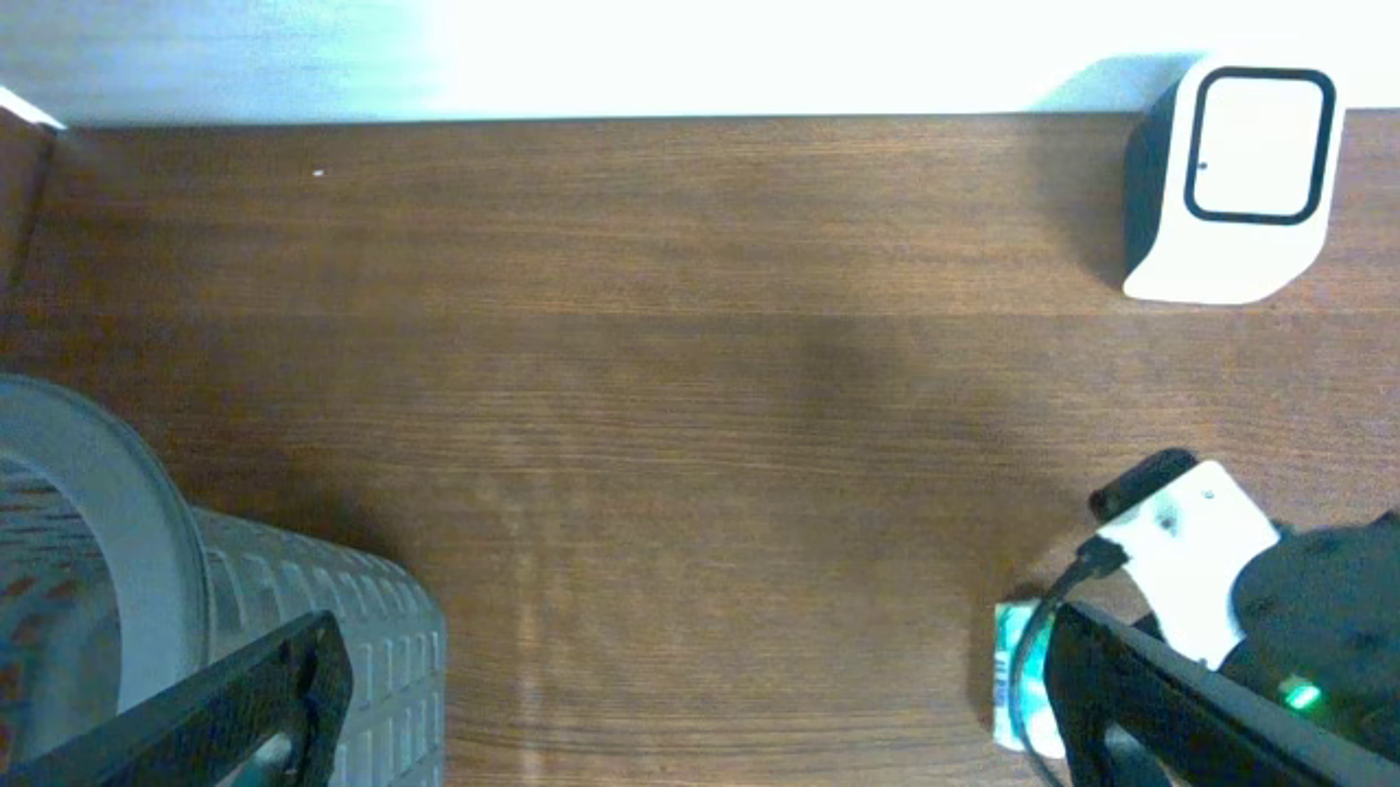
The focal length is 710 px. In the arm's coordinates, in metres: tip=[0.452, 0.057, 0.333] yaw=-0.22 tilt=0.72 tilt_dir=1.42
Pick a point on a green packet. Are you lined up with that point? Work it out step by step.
Green packet: at (1013, 613)
Where the gripper would land if it went straight down: (728, 602)
Gap right in the image ~ 0.165 m
Gap up in the image ~ -0.004 m
Image right, in the arm's axes = (cos(yaw), sin(yaw)) = (cos(-0.22), sin(-0.22)) = (0.976, -0.218)
Image up, in the arm's axes = (-sin(yaw), cos(yaw)) = (0.218, 0.976)
Move = gap right * image right + gap up * image up = 0.165 * (0.976, -0.218) + (-0.004) * (0.218, 0.976) = (0.160, -0.040) m
New position = tip + move = (0.452, 0.057) + (0.160, -0.040) = (0.612, 0.017) m
Distance to move = sqrt(0.160**2 + (-0.040)**2) = 0.165 m
Lined up (within 0.02 m)? 0.165 >= 0.02, so no
